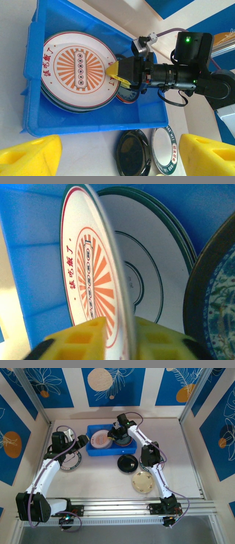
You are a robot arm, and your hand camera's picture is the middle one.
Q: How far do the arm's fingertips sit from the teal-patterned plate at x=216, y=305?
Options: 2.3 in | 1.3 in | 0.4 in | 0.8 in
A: 2.3 in
